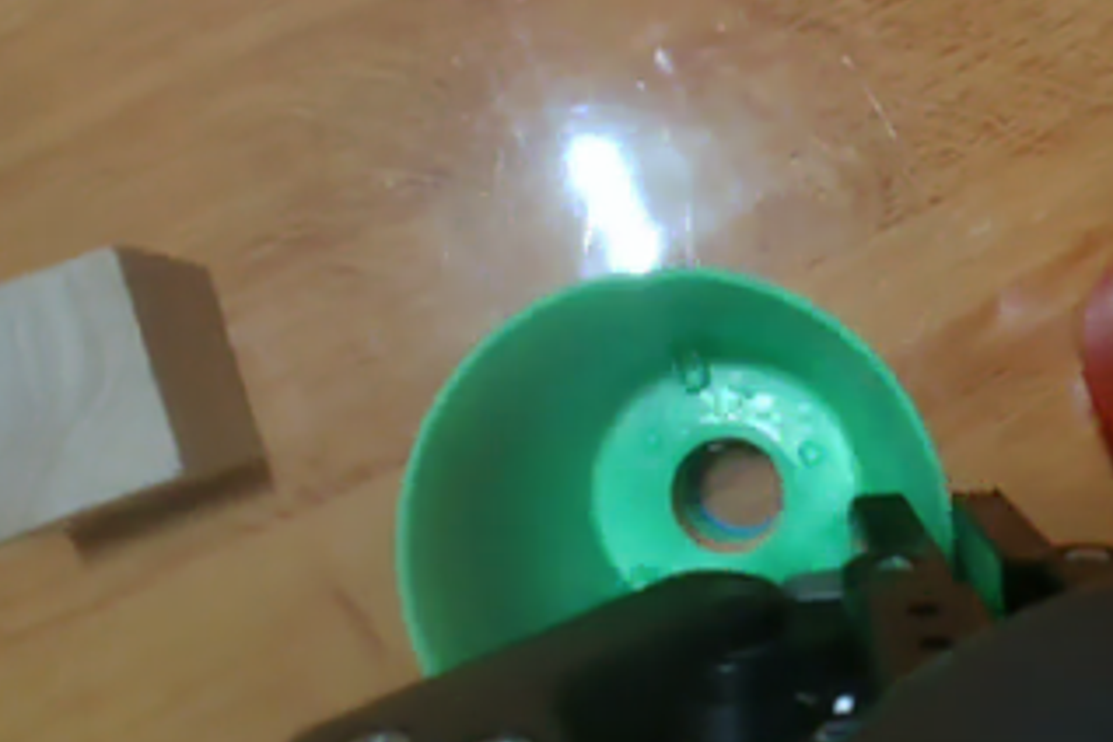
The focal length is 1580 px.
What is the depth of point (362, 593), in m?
0.356
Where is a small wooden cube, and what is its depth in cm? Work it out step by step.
Pixel: (71, 369)
Edge pixels: (39, 273), (113, 503)
Apparent span = sqrt((113 - 39)**2 + (503 - 273)**2) = 242 px
Physical span ~ 4.8 cm
Distance from the camera = focal length * physical span / apparent span = 1580 * 4.8 / 242 = 31.3 cm
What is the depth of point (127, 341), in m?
0.312
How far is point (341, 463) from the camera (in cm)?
35.9
